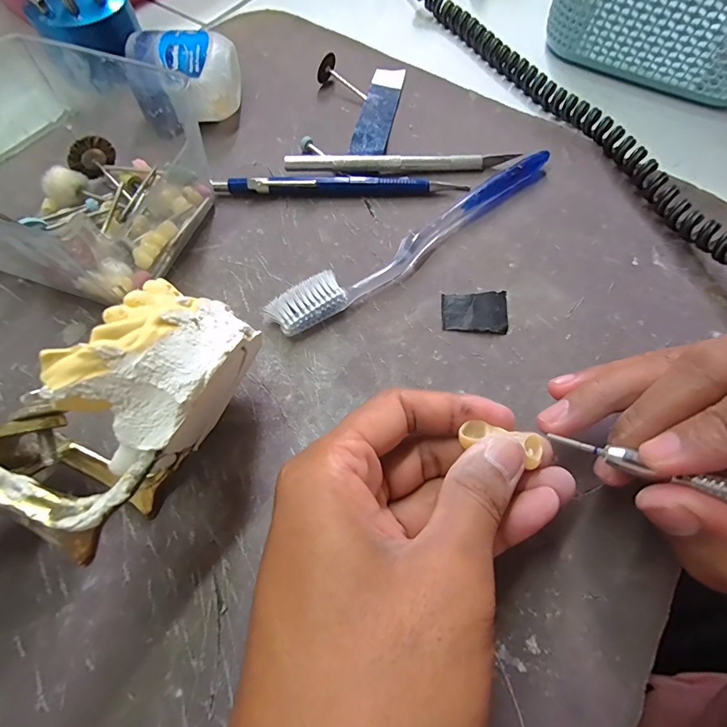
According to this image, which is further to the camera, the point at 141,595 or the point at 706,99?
the point at 706,99

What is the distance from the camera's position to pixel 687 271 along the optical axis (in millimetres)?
214

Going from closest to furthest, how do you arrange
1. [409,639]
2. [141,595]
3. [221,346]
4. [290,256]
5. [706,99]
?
[409,639], [221,346], [141,595], [290,256], [706,99]

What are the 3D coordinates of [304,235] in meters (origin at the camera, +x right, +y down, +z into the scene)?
(-0.032, -0.069, 0.214)

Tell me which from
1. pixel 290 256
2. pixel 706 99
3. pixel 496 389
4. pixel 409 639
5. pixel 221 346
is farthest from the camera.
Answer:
pixel 706 99

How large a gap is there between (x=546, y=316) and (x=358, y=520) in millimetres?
148

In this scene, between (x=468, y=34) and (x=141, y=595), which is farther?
(x=468, y=34)

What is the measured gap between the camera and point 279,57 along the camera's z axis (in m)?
0.280

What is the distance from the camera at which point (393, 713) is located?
0.072m

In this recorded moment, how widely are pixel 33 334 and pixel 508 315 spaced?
0.752 feet

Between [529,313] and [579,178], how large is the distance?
0.105m

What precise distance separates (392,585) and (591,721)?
0.107m

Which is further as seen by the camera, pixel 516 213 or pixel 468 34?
pixel 468 34

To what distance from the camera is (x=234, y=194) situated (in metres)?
0.224

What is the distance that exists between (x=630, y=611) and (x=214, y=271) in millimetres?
231

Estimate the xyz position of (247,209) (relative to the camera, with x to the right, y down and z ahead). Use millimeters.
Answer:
(-65, -86, 221)

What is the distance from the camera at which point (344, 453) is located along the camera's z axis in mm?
120

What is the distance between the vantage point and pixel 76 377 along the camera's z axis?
4.02 inches

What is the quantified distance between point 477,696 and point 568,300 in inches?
7.02

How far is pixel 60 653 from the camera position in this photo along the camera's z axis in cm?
13.5

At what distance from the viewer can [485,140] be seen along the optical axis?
0.829 feet

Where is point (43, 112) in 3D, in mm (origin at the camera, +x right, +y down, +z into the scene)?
(-161, -126, 197)

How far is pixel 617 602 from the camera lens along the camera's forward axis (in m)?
0.148
